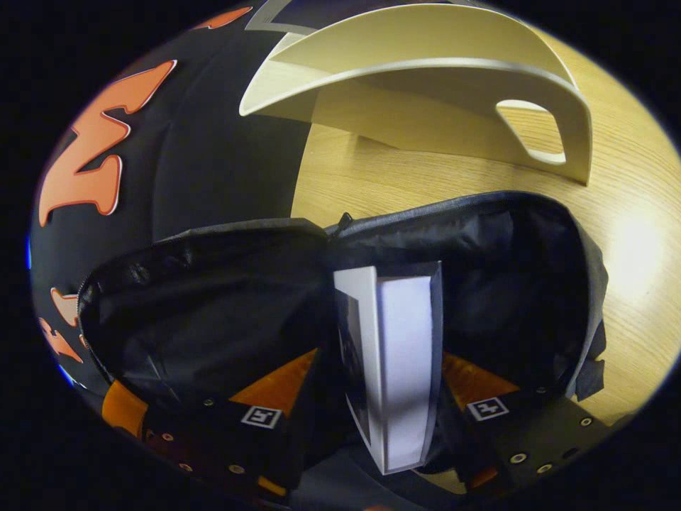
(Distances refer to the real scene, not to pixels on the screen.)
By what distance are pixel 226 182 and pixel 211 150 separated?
8.0 cm

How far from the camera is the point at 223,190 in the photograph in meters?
0.380

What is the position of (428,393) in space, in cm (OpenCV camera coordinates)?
(3.7, 6.9, 7.7)

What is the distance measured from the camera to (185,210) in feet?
1.135

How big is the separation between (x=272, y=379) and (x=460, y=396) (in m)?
0.093

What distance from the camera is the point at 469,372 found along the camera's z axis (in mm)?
87

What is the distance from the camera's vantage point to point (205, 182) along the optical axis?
34.6 centimetres

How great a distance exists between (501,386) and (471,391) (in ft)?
0.052

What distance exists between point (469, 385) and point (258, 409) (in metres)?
0.093

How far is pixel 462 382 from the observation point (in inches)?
3.13

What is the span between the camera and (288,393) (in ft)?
0.282

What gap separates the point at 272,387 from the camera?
91 millimetres

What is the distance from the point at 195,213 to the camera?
0.364m

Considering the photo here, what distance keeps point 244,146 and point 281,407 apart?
44.3cm

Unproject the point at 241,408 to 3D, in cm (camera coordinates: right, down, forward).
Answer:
(-4.3, 7.1, 6.7)

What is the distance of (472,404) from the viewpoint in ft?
0.190

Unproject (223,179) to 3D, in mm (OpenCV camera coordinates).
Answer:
(-223, -161, 367)
